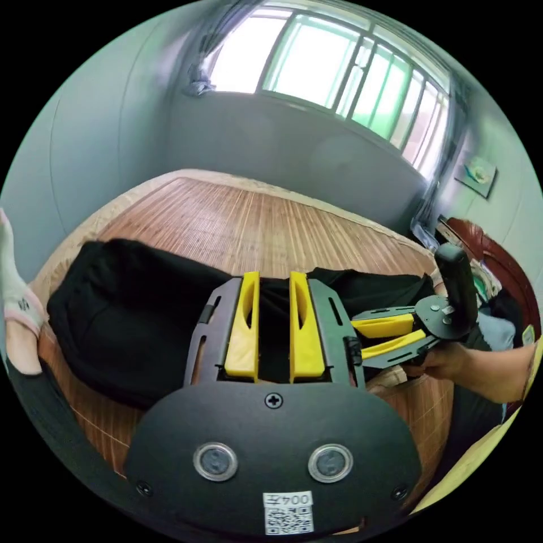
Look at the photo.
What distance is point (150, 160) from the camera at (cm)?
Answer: Close to 105.4 centimetres.
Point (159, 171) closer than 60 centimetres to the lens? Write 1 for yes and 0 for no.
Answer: 0
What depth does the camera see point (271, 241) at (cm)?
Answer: Its depth is about 45.6 centimetres.
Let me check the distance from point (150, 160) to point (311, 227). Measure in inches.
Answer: approx 69.3 inches
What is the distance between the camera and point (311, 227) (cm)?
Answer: It's about 60.1 centimetres away.
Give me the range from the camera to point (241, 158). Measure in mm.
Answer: 1212 millimetres or so.
